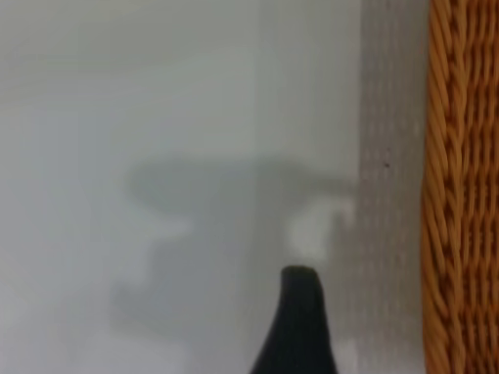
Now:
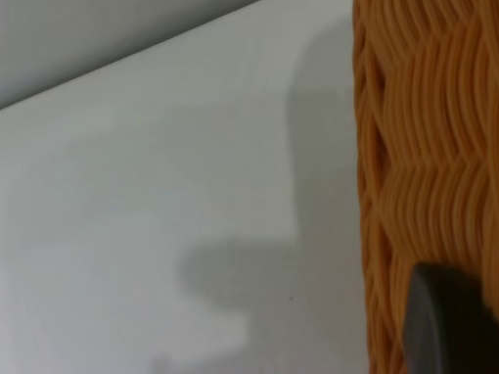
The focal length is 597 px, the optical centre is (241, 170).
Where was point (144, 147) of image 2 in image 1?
out of view
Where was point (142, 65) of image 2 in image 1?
out of view
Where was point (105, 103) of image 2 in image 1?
out of view
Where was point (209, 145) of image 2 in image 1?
out of view
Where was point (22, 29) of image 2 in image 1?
out of view
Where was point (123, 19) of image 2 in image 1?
out of view
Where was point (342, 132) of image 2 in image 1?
out of view
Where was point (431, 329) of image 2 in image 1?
on the gripper
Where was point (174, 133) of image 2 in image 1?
out of view
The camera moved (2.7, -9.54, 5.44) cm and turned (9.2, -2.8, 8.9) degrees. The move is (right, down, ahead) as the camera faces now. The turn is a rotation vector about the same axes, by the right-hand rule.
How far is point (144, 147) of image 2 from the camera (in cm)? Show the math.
Same point in image 1: out of view, so can't triangulate
Estimated depth ~ 33.2 cm
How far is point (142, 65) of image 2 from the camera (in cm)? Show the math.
Same point in image 1: out of view, so can't triangulate
Estimated depth ~ 34.7 cm
